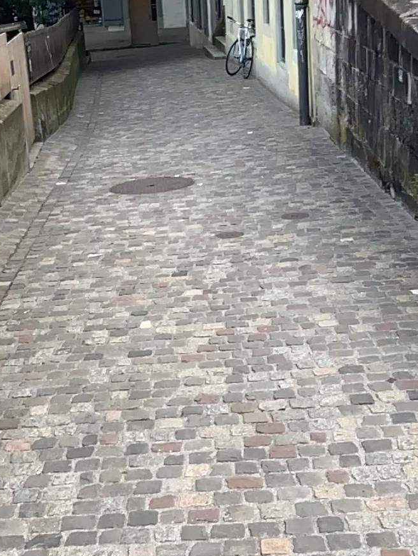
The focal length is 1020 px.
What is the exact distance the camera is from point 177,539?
2.92 m

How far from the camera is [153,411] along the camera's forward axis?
12.6 ft

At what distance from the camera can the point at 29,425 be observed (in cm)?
380

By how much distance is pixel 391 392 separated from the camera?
152 inches

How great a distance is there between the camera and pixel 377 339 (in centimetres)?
438

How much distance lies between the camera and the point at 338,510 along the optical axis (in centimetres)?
303
